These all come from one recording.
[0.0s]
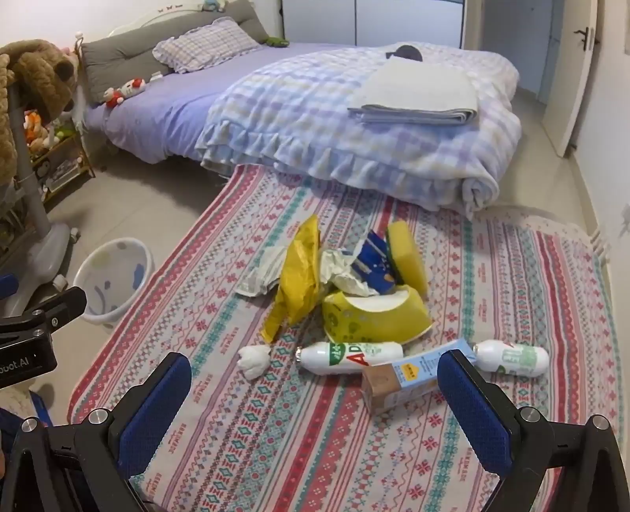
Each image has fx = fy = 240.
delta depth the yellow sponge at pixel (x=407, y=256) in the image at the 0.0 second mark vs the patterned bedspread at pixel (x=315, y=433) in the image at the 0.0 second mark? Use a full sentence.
The additional distance from the camera to the yellow sponge at pixel (x=407, y=256) in the image at the 0.0 second mark, beyond the patterned bedspread at pixel (x=315, y=433) in the image at the 0.0 second mark, is 5.7 cm.

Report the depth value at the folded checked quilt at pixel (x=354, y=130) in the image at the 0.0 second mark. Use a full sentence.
The folded checked quilt at pixel (x=354, y=130) in the image at the 0.0 second mark sits 42.8 cm from the camera.

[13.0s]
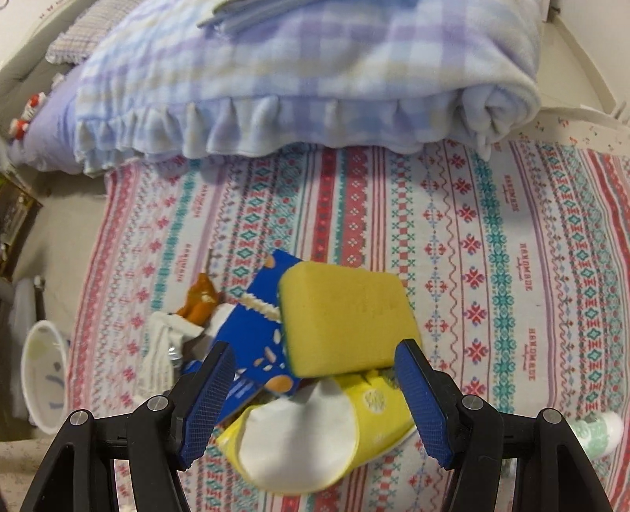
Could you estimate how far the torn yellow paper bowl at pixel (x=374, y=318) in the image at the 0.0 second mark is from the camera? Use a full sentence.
The distance between the lens and the torn yellow paper bowl at pixel (x=374, y=318) in the image at the 0.0 second mark is 28.8 cm.

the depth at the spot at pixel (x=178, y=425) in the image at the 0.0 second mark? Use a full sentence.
The distance between the lens and the spot at pixel (x=178, y=425) in the image at the 0.0 second mark is 24.3 cm.

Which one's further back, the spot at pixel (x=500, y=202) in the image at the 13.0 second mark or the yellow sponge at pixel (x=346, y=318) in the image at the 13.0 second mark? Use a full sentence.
When the spot at pixel (x=500, y=202) in the image at the 13.0 second mark and the yellow sponge at pixel (x=346, y=318) in the image at the 13.0 second mark are compared by camera distance, the farther is the spot at pixel (x=500, y=202) in the image at the 13.0 second mark.

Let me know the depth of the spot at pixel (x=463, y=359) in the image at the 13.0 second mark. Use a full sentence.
Looking through the camera, the spot at pixel (x=463, y=359) in the image at the 13.0 second mark is about 15.6 cm away.

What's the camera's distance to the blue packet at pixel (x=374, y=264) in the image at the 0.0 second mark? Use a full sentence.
The depth of the blue packet at pixel (x=374, y=264) in the image at the 0.0 second mark is 31.7 cm.

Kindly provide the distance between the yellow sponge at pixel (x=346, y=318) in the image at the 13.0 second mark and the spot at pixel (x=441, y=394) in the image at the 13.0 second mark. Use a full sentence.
Measured in 3D, the distance from the yellow sponge at pixel (x=346, y=318) in the image at the 13.0 second mark to the spot at pixel (x=441, y=394) in the image at the 13.0 second mark is 7.2 cm.

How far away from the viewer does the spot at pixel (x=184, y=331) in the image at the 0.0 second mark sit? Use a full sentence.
By my estimate, the spot at pixel (x=184, y=331) in the image at the 0.0 second mark is 32.5 cm from the camera.

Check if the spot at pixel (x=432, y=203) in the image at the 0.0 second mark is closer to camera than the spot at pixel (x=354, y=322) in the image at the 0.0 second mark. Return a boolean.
false

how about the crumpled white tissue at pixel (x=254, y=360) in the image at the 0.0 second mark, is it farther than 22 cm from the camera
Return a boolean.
true

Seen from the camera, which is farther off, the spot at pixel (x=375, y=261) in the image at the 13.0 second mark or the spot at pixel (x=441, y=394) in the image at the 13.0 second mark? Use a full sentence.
Of the spot at pixel (x=375, y=261) in the image at the 13.0 second mark and the spot at pixel (x=441, y=394) in the image at the 13.0 second mark, the more remote from the camera is the spot at pixel (x=375, y=261) in the image at the 13.0 second mark.

